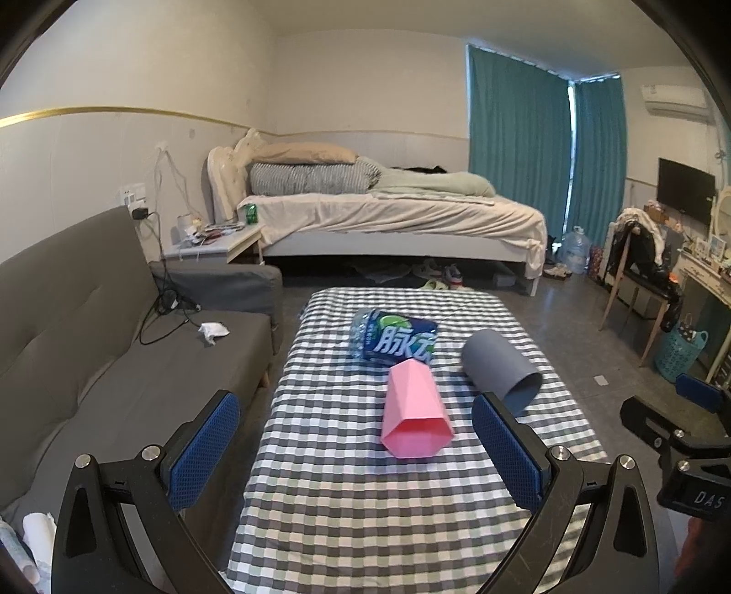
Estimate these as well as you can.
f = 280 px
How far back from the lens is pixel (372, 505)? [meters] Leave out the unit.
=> 0.204
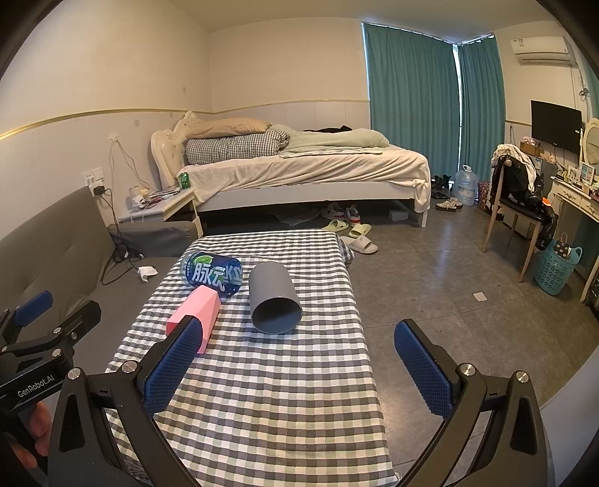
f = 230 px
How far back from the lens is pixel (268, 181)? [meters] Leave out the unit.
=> 1.608
